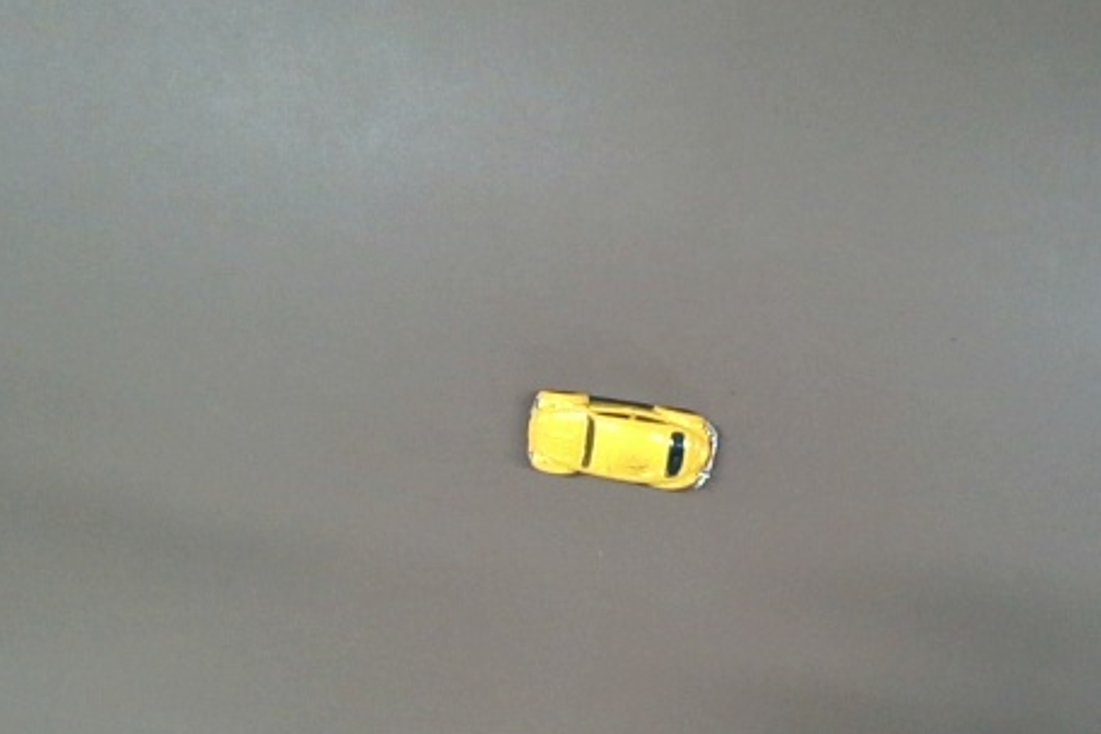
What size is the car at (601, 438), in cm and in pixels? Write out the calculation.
Physical size ≈ 10.8 cm
Edges: (528, 428), (715, 454)
Size in the image = √((715 − 528)² + (454 − 428)²) = 189 px
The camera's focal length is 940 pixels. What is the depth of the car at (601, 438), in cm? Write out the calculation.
Distance = focal length × physical size ÷ size in the image = 940 × 10.8 ÷ 189 = 53.7 cm
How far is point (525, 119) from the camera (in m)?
0.525
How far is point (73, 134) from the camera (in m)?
0.544
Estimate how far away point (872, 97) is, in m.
0.510
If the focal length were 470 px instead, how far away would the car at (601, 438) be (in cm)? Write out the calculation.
Distance = focal length × physical size ÷ size in the image = 470 × 10.8 ÷ 189 = 26.9 cm
